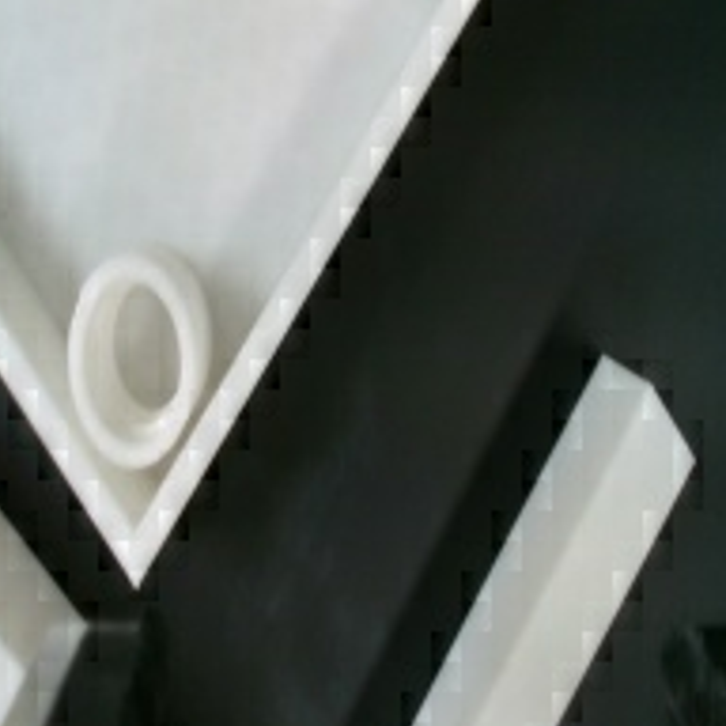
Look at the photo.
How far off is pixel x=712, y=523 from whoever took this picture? 21.2cm, roughly.
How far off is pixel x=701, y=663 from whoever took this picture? 7.6cm, roughly.
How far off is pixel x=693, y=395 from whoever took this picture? 20.7cm, roughly.
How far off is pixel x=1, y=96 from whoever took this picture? 17.4cm, roughly.
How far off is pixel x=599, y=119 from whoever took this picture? 19.4cm, roughly.
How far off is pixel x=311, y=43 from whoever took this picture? 17.9cm, roughly.
